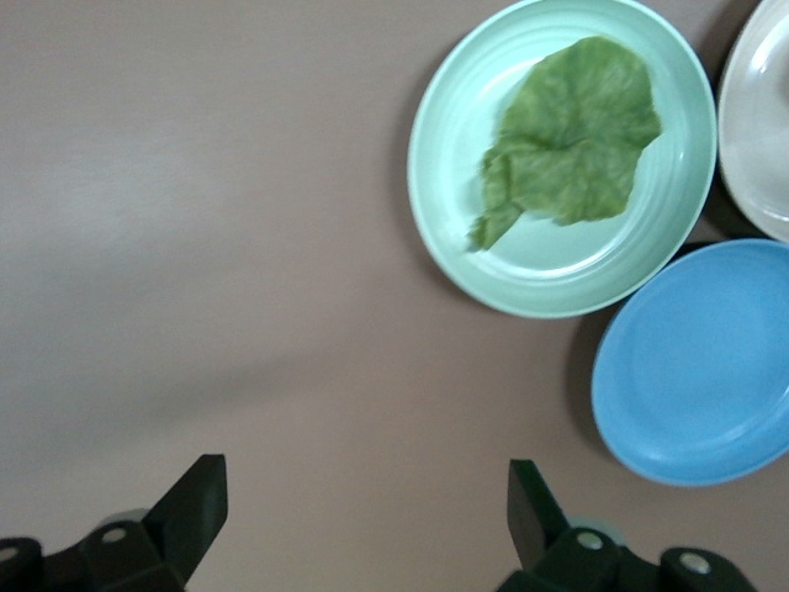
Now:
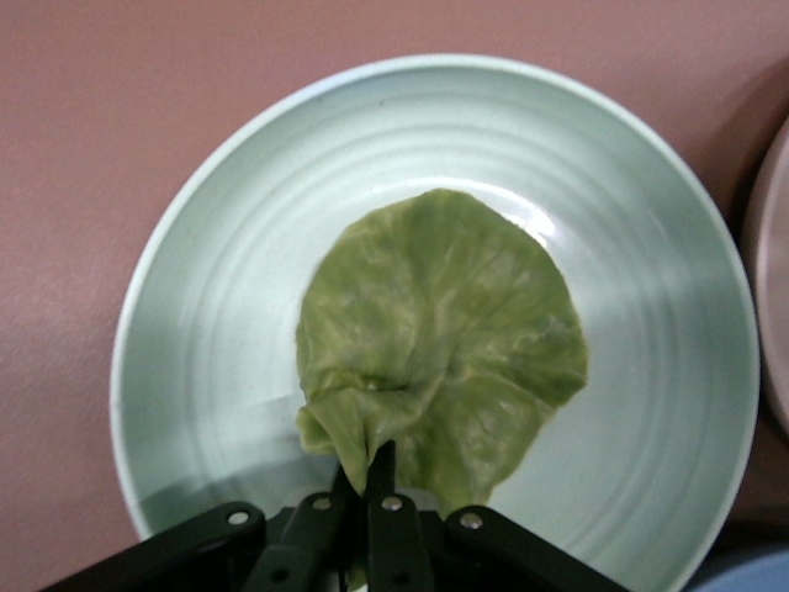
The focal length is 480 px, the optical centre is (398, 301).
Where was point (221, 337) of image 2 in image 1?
[453, 135]
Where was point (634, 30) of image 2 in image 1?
out of view
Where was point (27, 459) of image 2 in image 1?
[358, 197]
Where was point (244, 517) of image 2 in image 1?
on the gripper
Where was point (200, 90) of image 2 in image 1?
out of view
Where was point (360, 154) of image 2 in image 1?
[527, 39]
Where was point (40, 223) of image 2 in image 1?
[364, 78]
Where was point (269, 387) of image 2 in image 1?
[473, 162]
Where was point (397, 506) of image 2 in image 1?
on the gripper
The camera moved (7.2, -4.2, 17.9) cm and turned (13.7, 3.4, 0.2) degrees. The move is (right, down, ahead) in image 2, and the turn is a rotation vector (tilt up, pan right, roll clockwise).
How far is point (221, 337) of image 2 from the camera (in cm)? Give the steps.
Match in image 1: (453, 135)
Lens distortion: small
With the camera's turn undone = (453, 135) rotated by (-13.7, -3.4, -0.2) degrees = (422, 256)
Disparity in x = 422 - 221 = 201 px
Pixels from centre = 422 - 398 = 24 px
Depth = (focal length * move right - pixels from centre * move ahead) / disparity = (480 * 7.2 - 24 * 17.9) / 201 = (3456 - 429.6) / 201 = 3026.4 / 201 = 15.1 cm
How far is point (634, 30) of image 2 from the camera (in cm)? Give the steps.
Match in image 1: out of view, so can't triangulate
Estimated depth: about 17.5 cm
